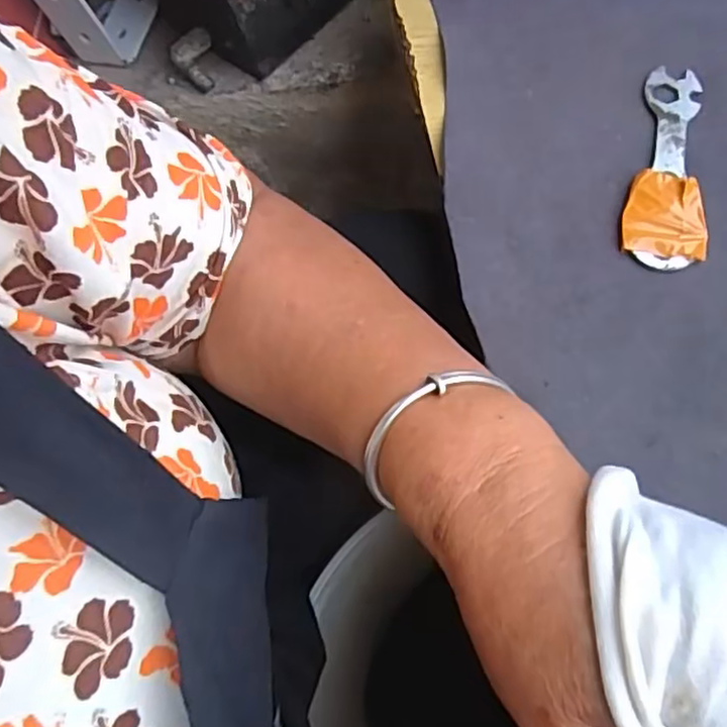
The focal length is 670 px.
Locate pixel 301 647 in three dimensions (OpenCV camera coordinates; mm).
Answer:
(-31, 158, 407)

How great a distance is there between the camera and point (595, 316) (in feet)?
0.94

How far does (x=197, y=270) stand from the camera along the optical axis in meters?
0.26

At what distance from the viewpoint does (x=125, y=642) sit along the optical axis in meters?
0.23

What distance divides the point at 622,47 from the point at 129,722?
0.37 meters

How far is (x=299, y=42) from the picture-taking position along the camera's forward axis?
494 millimetres

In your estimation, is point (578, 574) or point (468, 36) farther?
point (468, 36)

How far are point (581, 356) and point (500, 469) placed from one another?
0.322 ft

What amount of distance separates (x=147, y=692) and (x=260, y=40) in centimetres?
41.0

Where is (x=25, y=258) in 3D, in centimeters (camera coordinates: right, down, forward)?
(-9.6, -3.2, 20.4)

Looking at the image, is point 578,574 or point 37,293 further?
point 37,293

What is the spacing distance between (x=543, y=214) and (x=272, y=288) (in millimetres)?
132

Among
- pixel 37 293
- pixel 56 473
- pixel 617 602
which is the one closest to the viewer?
pixel 617 602

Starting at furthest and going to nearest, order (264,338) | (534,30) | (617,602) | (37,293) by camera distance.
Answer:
(534,30)
(264,338)
(37,293)
(617,602)

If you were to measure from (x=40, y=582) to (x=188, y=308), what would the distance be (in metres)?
0.11

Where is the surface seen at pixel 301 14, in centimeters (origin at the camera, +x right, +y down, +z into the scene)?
(-4.4, -26.0, 48.1)

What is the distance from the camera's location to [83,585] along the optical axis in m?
0.22

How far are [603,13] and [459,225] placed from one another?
0.17 metres

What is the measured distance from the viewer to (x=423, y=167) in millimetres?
545

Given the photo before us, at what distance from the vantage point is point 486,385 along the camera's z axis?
23.0cm

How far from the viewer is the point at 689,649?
0.505 ft

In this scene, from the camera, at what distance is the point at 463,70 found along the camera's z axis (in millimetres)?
344

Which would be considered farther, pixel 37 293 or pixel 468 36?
pixel 468 36
